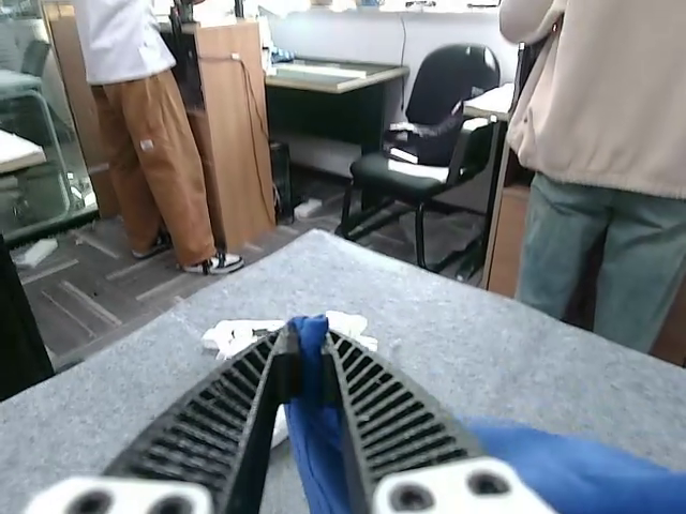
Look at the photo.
range to the spot at (224, 182)	2.07 meters
proximity winner the spot at (360, 187) vs the white cloth located at (230, 336)	The white cloth located at (230, 336)
further back: the spot at (60, 60) or the spot at (568, 250)	The spot at (60, 60)
the spot at (400, 426) distance to camera	0.09 meters
